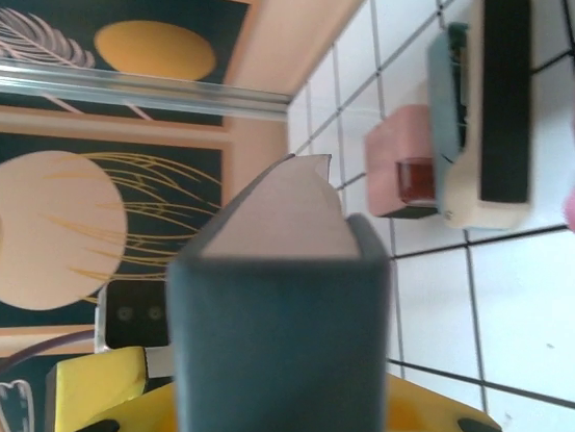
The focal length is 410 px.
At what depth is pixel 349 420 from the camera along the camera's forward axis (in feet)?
0.156

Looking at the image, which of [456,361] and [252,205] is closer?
[252,205]

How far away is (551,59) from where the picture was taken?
25.2cm

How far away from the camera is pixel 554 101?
0.250 meters

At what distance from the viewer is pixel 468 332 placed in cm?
30.9

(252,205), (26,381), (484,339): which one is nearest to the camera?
(252,205)

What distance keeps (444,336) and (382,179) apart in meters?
0.137

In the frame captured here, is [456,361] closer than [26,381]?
Yes

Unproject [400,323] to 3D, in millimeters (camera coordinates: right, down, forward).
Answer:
(108, 102, 392)

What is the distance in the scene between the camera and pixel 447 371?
0.329 m

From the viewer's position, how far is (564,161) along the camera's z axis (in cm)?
24.3

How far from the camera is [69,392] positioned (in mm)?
145

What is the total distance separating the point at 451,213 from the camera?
27.3 centimetres

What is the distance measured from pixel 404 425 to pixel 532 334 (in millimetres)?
235

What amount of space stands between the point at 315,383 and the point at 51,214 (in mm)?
713

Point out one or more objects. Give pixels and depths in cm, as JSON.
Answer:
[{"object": "pink block", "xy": [398, 170], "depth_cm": 30.8}]

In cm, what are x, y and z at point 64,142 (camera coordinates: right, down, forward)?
(-37.0, -12.3, 67.2)

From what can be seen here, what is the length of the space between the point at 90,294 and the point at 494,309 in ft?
1.915
